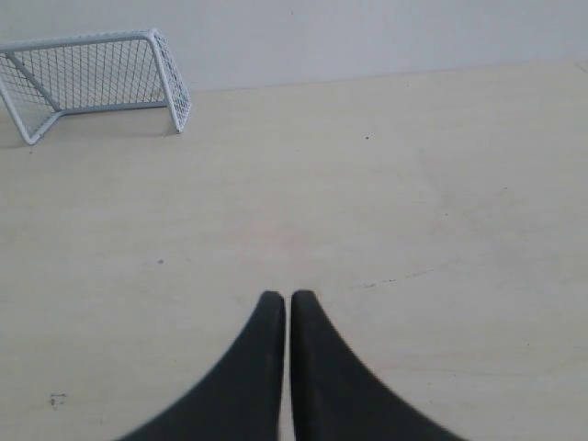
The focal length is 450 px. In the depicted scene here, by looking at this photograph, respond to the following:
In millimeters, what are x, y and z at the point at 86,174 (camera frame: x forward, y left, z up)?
(517, 233, 32)

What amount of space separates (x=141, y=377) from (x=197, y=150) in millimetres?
296

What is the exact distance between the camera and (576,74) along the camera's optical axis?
60.9cm

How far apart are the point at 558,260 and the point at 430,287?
0.10 metres

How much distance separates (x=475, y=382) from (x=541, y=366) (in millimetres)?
43

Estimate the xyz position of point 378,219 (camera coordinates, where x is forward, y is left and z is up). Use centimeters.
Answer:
(40.5, -7.6, -1.5)

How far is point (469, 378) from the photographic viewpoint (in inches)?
10.92

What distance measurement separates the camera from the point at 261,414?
0.212ft

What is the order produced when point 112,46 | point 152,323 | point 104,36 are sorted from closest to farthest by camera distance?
point 152,323
point 104,36
point 112,46

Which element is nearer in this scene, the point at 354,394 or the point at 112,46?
the point at 354,394

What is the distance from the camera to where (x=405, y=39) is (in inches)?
24.68

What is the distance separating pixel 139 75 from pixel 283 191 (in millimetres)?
330

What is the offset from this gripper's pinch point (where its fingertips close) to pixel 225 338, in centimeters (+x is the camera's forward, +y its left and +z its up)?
(19.7, 4.6, -6.3)

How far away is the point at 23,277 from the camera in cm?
38.8

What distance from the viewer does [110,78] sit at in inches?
25.53

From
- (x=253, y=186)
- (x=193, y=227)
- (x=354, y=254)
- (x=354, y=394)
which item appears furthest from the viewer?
(x=253, y=186)

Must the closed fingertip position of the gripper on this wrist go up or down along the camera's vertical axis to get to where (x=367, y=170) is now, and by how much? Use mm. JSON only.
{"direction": "up", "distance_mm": 65}

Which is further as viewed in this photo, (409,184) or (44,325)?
(409,184)

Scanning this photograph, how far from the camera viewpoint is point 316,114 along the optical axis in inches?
23.05

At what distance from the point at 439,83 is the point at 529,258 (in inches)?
13.60

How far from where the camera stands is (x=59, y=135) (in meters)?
0.61

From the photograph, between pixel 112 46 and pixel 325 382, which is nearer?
pixel 325 382

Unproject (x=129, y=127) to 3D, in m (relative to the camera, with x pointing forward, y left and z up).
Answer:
(0.606, 0.218, 0.100)

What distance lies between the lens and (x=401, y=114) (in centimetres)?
56.4

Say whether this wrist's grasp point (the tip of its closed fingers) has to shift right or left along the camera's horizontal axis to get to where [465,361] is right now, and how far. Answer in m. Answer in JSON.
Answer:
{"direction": "right", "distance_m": 0.109}

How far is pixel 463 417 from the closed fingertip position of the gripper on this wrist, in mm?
192

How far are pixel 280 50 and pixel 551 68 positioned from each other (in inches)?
14.82
